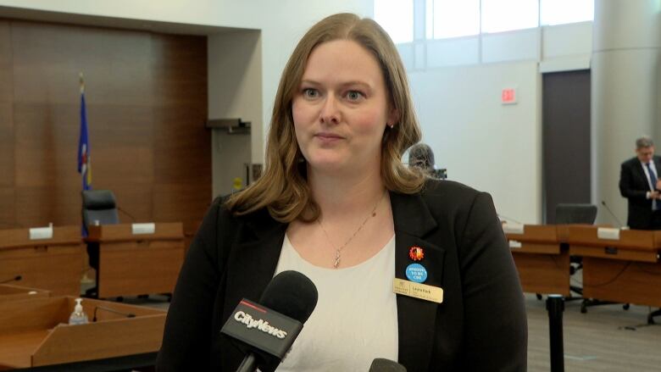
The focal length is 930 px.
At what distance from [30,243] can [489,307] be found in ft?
29.6

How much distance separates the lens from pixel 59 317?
4.80 metres

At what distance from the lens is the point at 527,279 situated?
32.4 ft

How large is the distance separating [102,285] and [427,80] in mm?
7920

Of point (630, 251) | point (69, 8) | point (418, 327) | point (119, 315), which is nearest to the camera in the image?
point (418, 327)

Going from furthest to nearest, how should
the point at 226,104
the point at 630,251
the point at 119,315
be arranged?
the point at 226,104 > the point at 630,251 > the point at 119,315

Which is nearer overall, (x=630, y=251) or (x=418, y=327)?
(x=418, y=327)

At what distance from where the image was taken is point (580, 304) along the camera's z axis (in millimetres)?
10211

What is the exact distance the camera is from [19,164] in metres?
13.4

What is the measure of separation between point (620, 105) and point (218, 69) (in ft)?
21.1

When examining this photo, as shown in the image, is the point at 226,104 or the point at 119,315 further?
the point at 226,104

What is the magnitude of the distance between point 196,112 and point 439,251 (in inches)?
558

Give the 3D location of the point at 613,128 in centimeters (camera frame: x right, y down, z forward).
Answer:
(402, -82, 1319)

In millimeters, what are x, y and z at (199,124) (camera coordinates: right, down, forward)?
(-2197, -1024, 15617)

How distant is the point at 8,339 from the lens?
14.4 ft

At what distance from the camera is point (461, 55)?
52.7ft

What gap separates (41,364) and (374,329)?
2132mm

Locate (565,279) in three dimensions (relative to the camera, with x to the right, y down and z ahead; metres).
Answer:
(2.45, 0.97, 9.71)

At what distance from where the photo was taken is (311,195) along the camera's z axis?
1.88m

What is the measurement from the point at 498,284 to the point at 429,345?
163 millimetres

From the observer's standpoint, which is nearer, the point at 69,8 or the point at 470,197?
the point at 470,197

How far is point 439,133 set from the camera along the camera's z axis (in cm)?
1627

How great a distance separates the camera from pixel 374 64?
173 centimetres
